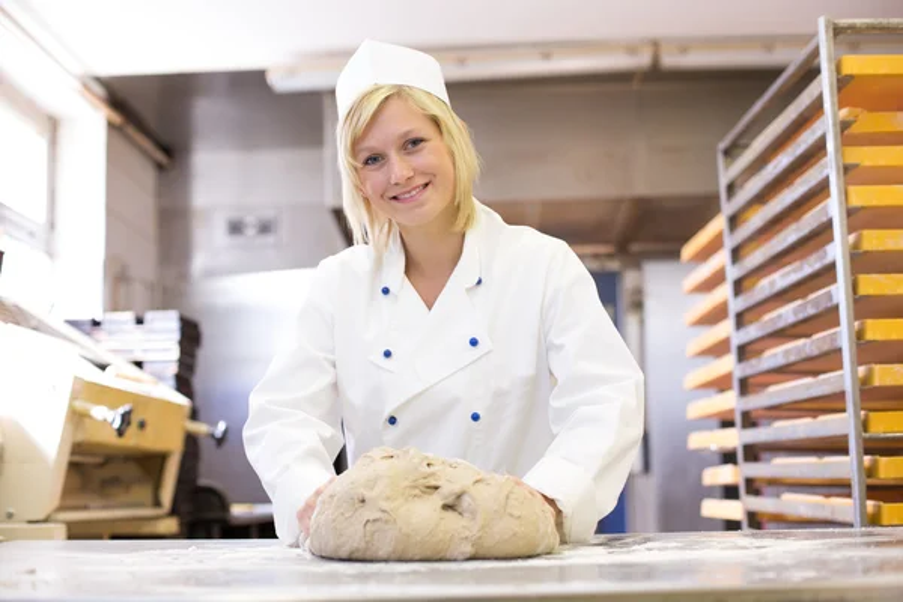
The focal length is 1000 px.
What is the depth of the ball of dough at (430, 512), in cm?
140.4
